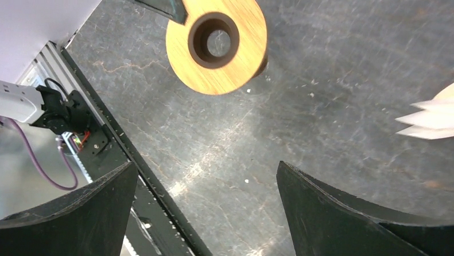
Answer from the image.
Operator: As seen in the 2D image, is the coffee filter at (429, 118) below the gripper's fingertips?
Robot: No.
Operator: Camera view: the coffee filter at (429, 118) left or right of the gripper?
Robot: My answer: right.
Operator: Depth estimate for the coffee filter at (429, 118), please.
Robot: Roughly 364 mm.
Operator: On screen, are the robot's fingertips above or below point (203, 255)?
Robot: In the photo, the robot's fingertips are above point (203, 255).
